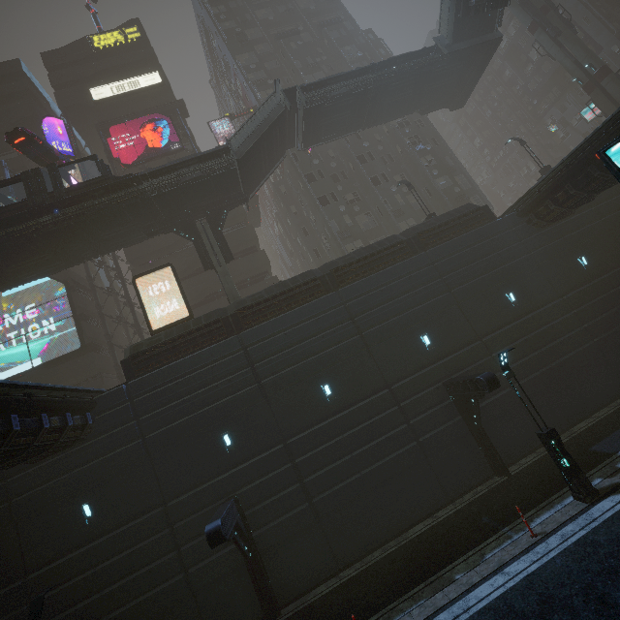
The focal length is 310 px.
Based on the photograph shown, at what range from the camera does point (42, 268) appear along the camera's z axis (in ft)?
70.8

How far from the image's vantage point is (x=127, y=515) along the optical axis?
46.0ft

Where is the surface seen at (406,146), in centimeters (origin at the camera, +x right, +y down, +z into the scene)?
(1031, -1746, 3316)

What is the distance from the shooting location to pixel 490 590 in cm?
924

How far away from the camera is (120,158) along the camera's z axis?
1184 inches

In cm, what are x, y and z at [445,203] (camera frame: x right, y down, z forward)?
(1380, -1083, 3166)

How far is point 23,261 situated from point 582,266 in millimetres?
35628

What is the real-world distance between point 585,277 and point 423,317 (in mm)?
10880

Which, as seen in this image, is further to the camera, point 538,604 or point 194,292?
point 194,292

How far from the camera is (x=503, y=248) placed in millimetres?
19250

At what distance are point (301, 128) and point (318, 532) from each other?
27.1 metres

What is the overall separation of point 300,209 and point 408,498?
2984 centimetres

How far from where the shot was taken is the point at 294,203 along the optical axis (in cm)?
3588

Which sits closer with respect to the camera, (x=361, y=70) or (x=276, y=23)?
(x=361, y=70)

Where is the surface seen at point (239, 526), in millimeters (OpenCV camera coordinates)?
(-2905, 8954, 12820)

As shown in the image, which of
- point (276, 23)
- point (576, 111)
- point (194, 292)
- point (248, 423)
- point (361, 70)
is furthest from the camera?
point (576, 111)

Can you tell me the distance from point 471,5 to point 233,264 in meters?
26.6

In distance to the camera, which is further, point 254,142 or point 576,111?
point 576,111

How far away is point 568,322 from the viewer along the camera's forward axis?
17.8 m

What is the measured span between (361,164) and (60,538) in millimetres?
35785

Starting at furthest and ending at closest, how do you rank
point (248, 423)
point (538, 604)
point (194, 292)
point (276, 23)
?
point (276, 23)
point (194, 292)
point (248, 423)
point (538, 604)

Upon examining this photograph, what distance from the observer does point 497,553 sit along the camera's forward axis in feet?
34.2

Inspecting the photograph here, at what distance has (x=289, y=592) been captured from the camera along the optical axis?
13.5 meters
